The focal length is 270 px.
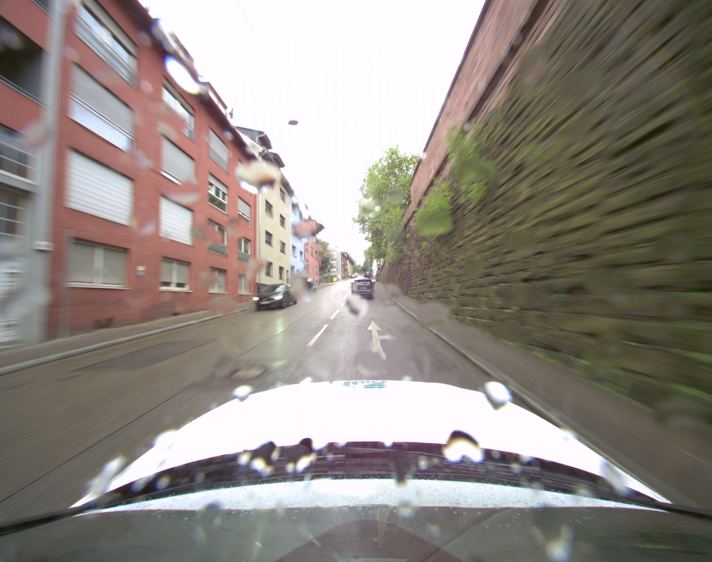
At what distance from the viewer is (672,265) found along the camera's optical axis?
9.46ft

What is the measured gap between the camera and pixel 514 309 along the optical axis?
5.83 metres

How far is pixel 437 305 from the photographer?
11598 millimetres

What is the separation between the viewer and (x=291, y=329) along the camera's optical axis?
8.33 meters

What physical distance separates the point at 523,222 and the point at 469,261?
2900mm

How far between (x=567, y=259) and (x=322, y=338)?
5479 mm

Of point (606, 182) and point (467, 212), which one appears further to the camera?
point (467, 212)

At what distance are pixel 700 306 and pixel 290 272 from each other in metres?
30.6

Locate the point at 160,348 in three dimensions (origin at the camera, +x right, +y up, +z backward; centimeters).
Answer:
(-497, -168, -659)

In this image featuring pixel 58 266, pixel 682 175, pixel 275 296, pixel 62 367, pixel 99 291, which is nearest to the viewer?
pixel 682 175

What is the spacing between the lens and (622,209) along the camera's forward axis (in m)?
3.52

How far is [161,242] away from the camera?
11.7 meters

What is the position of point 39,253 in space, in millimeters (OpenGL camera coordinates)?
(-8715, 705, -7228)

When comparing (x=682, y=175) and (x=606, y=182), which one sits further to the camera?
(x=606, y=182)

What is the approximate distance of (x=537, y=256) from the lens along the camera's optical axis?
5325 millimetres

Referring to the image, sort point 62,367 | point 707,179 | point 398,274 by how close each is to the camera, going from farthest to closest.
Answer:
point 398,274 → point 62,367 → point 707,179

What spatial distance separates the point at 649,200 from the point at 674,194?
223 mm

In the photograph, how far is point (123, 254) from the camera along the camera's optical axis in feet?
32.7

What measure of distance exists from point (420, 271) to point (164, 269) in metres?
13.2

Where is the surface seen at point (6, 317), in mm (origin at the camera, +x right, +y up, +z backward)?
(-8922, -957, -6702)

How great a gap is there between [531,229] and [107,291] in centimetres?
1284

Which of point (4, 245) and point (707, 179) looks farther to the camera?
point (4, 245)

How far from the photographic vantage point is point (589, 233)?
4.16m
